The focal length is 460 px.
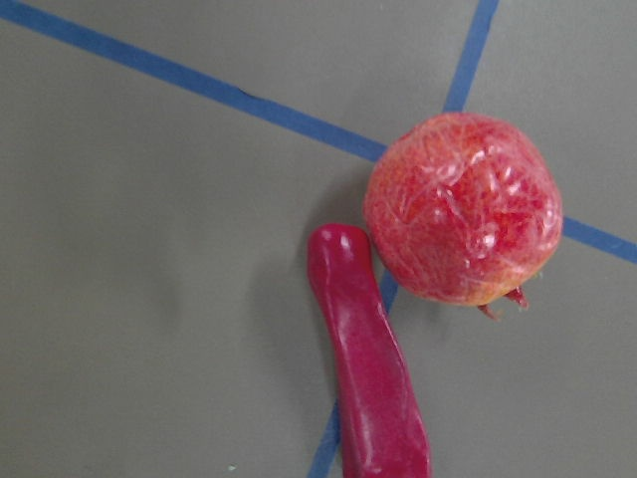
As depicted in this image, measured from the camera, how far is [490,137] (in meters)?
0.166

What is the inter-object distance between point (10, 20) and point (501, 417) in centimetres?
30.6

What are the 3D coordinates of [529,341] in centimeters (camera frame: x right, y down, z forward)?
(11.1, 5.3, 24.3)

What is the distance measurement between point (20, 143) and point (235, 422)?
0.165 m

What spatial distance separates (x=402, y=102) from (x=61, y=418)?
224mm

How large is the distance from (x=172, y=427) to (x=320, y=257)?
111 mm

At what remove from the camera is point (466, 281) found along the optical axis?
171mm

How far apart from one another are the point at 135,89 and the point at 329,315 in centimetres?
13.8

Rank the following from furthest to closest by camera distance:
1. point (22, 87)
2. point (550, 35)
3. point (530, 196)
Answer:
point (550, 35) > point (22, 87) > point (530, 196)

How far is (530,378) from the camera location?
0.799ft

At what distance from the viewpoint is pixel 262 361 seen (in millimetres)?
227

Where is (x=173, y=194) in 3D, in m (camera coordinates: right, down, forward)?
(-0.069, -0.022, 0.219)

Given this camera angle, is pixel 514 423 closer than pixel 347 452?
No

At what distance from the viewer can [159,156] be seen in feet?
0.714

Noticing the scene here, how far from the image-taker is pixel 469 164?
0.530 ft

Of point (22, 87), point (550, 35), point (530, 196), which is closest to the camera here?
point (530, 196)

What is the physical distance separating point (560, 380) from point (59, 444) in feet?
0.834

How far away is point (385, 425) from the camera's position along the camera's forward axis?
0.687 feet

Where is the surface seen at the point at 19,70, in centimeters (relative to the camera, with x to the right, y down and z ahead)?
(-13.6, -7.8, 20.9)

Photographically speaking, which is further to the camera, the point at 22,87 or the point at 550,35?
the point at 550,35

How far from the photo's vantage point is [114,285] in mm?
218

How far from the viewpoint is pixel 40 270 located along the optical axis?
21.4 cm
